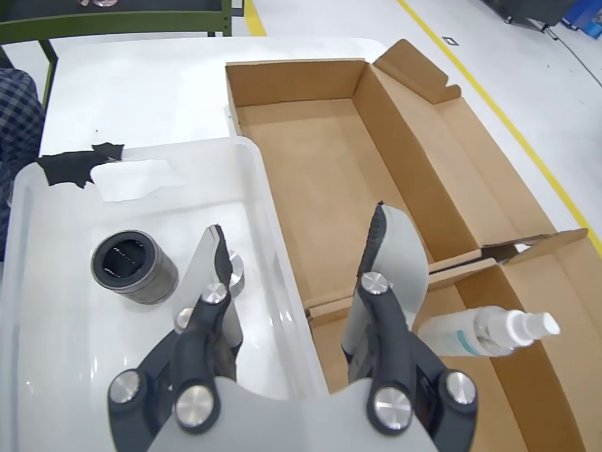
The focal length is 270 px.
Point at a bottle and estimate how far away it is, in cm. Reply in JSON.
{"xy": [492, 332], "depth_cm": 19.9}
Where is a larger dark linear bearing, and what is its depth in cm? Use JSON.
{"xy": [129, 265], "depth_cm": 25.2}
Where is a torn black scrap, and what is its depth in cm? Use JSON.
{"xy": [65, 167], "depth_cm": 21.4}
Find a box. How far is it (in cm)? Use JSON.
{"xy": [571, 441], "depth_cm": 21.3}
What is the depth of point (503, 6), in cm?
287.7
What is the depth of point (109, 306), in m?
0.256
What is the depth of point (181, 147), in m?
0.235
